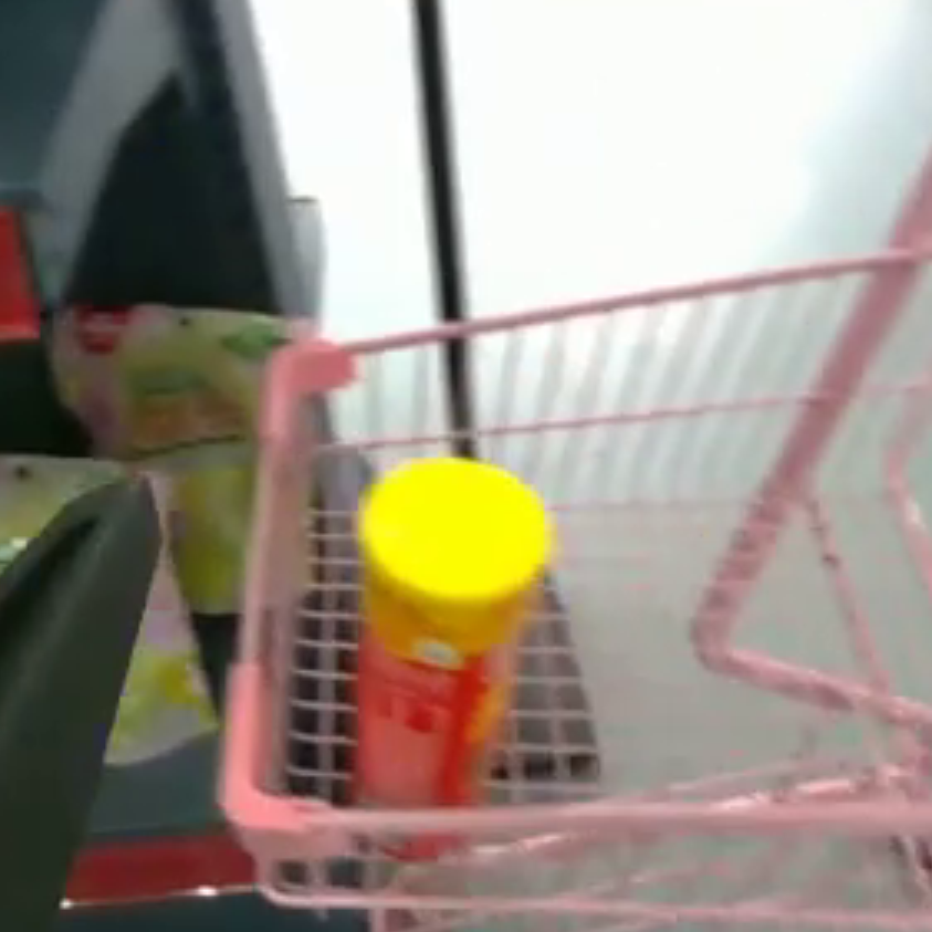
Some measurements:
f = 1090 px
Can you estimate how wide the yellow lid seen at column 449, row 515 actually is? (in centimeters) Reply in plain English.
The yellow lid seen at column 449, row 515 is approximately 6.9cm in width.
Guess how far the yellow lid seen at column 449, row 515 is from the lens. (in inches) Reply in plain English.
Along the camera's viewing axis, the yellow lid seen at column 449, row 515 is 15.3in out.
